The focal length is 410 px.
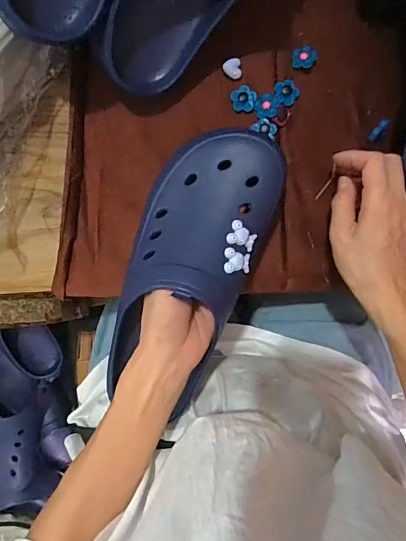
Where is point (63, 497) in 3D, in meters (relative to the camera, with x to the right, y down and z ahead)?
(-0.111, 0.182, 0.331)

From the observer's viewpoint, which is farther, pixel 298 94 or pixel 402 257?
pixel 298 94

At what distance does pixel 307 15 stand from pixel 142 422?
42.7 cm

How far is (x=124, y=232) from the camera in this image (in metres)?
0.422

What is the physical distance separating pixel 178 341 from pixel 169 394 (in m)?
0.050

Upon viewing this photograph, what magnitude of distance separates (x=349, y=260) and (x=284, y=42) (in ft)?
0.781

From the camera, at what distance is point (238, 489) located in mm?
256

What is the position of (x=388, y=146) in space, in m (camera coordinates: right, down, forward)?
(0.190, -0.127, 0.425)

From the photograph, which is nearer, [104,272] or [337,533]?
[337,533]

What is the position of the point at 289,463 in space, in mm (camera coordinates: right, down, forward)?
(67, 151, 324)

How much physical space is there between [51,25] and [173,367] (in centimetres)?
28.9

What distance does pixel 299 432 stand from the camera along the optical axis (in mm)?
409

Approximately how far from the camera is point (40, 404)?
808mm

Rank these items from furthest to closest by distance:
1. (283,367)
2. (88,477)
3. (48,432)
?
1. (48,432)
2. (283,367)
3. (88,477)

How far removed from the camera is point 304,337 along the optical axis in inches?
20.88

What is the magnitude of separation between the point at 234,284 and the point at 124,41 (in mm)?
238

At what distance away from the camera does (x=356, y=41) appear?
1.413 ft

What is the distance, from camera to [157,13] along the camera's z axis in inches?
14.38

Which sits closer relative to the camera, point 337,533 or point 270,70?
point 337,533

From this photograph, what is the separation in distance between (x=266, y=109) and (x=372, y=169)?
0.127 m

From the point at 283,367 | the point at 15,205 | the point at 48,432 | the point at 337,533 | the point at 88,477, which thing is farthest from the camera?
the point at 48,432

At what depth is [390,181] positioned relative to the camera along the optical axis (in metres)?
0.350

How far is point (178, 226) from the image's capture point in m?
0.350
